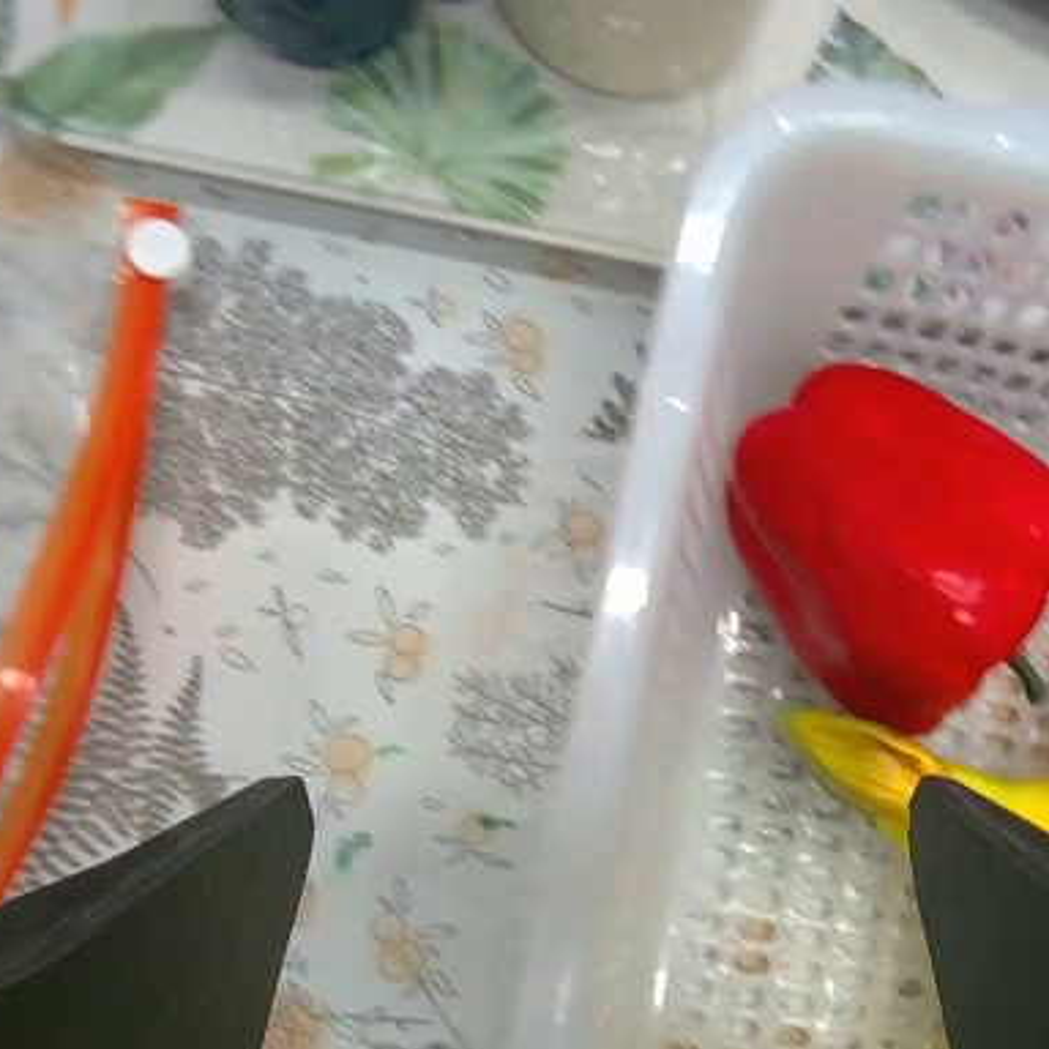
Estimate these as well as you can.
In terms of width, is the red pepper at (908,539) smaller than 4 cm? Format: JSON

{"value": false}

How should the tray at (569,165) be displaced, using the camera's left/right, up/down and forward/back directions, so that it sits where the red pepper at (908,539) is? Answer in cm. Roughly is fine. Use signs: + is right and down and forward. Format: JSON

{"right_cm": 8, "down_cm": 12, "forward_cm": -6}

